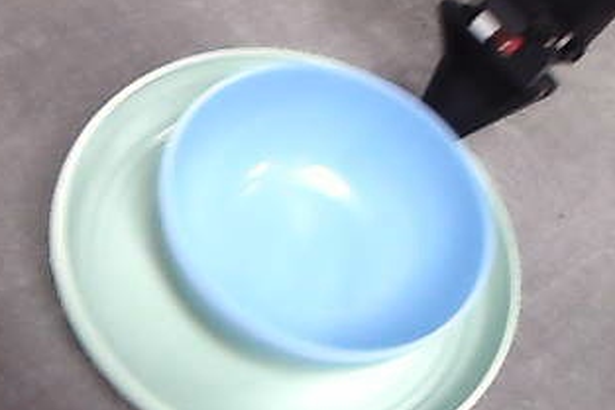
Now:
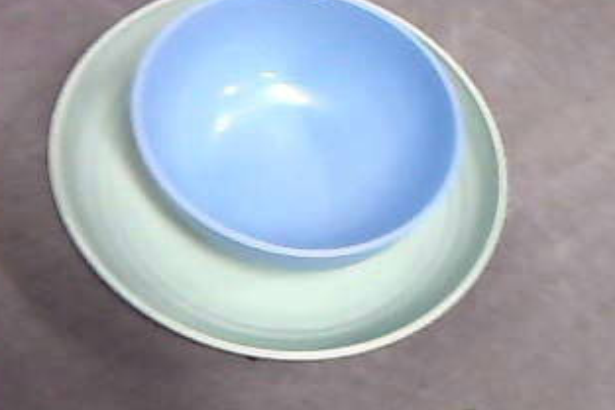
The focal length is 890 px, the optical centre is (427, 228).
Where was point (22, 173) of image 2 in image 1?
[7, 305]
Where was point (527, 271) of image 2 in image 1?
[504, 388]
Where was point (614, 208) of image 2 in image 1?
[587, 323]
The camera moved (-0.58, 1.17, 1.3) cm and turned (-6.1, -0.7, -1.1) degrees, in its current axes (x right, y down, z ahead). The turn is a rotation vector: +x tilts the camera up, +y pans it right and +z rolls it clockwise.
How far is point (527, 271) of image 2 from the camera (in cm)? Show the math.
In image 1: (504, 388)
Lens distortion: small
With the camera's turn undone = (504, 388) rotated by (6.1, 0.7, 1.1) degrees = (512, 293)
Shift in y = 293 - 271 = 22 px
Pixels from centre = 293 - 228 = 65 px
Depth = (focal length * move down - pixels from centre * move ahead) / shift = (890 * 1.17 - 65 * 1.3) / 22 = (1041.3 - 84.5) / 22 = 956.8 / 22 = 43.5 cm
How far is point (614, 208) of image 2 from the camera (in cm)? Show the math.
In image 1: (587, 323)
Lens distortion: small
With the camera's turn undone = (587, 323) rotated by (6.1, 0.7, 1.1) degrees = (596, 231)
Shift in y = 231 - 208 = 23 px
Pixels from centre = 231 - 228 = 3 px
Depth = (focal length * move down - pixels from centre * move ahead) / shift = (890 * 1.17 - 3 * 1.3) / 23 = (1041.3 - 3.9) / 23 = 1037.4 / 23 = 45.1 cm
